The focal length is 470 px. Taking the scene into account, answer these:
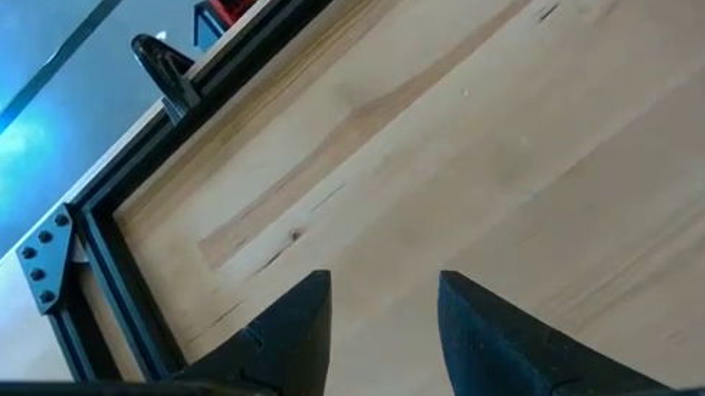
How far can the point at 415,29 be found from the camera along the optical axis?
0.967 feet

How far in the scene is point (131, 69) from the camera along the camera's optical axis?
159.9 centimetres

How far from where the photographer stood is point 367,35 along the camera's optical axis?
1.003 ft

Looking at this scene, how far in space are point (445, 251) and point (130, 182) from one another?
23.7 centimetres

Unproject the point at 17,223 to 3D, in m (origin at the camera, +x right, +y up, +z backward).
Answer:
(-1.240, -0.096, -1.697)

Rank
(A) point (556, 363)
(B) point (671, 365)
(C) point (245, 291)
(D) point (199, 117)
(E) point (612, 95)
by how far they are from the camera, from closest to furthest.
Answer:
1. (A) point (556, 363)
2. (B) point (671, 365)
3. (E) point (612, 95)
4. (C) point (245, 291)
5. (D) point (199, 117)

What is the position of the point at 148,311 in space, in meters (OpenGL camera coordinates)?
(-0.143, -0.080, -0.322)

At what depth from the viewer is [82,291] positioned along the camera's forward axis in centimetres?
34.5

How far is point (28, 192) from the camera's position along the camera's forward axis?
1702 mm

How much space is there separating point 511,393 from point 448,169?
8.35 inches

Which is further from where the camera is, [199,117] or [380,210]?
[199,117]

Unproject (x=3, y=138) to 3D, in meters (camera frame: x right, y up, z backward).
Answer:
(-1.364, 0.231, -1.797)

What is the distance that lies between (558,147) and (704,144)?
66 mm

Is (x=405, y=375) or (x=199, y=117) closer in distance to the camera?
(x=405, y=375)

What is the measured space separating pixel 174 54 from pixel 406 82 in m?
0.18

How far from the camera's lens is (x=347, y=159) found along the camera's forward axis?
0.30m

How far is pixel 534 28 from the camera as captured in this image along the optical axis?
26.9 cm

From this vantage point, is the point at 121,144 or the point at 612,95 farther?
the point at 121,144

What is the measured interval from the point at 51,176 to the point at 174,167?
5.364 feet

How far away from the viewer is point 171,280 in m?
0.33

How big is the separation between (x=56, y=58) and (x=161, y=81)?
1.80 meters

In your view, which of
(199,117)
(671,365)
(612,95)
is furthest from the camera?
(199,117)

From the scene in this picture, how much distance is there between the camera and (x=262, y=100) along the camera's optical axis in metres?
0.33
